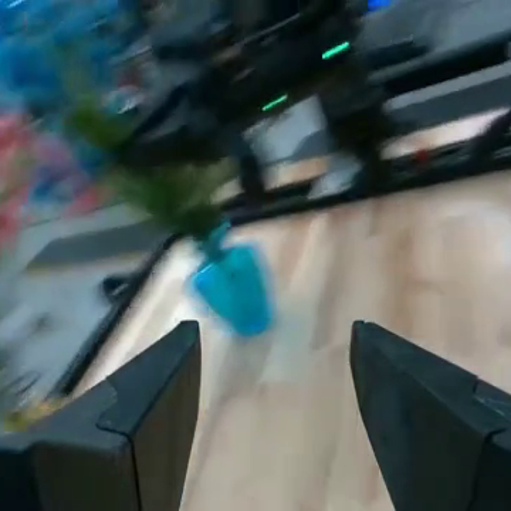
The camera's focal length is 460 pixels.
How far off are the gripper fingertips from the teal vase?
~39.6 cm
